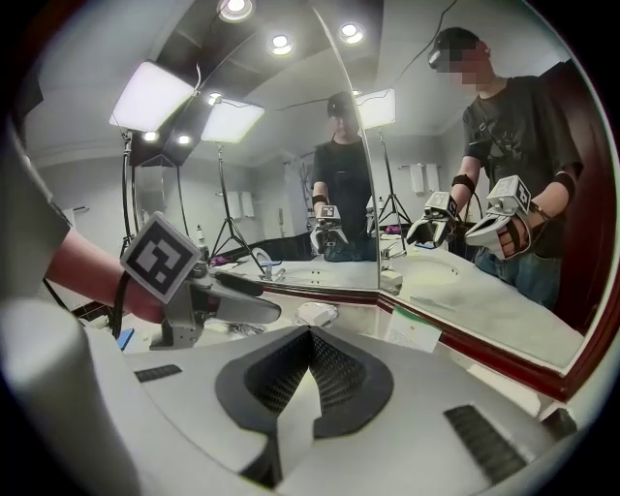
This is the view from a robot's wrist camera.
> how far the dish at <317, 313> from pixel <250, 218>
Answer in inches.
About 80.4 inches apart.
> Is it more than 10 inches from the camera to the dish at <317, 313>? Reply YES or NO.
YES
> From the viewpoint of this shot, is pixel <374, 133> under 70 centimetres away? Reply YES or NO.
NO
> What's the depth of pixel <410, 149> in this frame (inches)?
Roughly 59.5 inches.
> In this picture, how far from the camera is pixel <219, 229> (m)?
Estimated at 1.578 metres.
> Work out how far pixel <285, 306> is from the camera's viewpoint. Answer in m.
Approximately 0.439 metres.
